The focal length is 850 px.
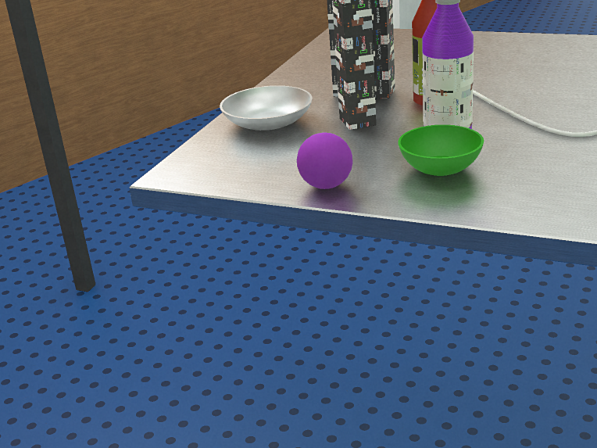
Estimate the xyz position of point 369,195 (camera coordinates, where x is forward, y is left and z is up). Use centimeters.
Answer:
(99.0, -8.3, 3.4)

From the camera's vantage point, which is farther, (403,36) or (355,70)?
(403,36)

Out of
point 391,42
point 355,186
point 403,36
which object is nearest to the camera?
point 355,186

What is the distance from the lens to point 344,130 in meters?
1.169

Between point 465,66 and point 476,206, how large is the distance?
8.30 inches

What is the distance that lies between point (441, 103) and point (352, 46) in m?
0.141

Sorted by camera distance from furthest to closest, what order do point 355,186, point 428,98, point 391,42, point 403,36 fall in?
point 403,36
point 391,42
point 428,98
point 355,186

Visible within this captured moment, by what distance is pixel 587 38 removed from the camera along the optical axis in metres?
1.437

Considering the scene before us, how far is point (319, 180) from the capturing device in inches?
38.68

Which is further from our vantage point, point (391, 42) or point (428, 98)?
point (391, 42)

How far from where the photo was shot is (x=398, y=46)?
1.485 m

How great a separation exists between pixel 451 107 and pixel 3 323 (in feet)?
5.910

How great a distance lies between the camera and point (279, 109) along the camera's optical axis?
1245 mm

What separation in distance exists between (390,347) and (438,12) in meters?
1.314

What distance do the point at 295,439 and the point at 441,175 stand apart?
1.102 meters

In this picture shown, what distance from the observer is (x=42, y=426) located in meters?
2.059

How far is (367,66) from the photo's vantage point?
1132mm

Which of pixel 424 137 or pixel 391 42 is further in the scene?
pixel 391 42

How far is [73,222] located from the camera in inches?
97.20

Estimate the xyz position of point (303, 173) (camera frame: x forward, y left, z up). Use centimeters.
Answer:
(99.0, -0.6, 5.9)

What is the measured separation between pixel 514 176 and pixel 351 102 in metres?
0.260

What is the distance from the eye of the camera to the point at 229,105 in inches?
48.34

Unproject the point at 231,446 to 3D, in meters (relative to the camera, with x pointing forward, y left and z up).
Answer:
(1.943, 0.153, -0.511)
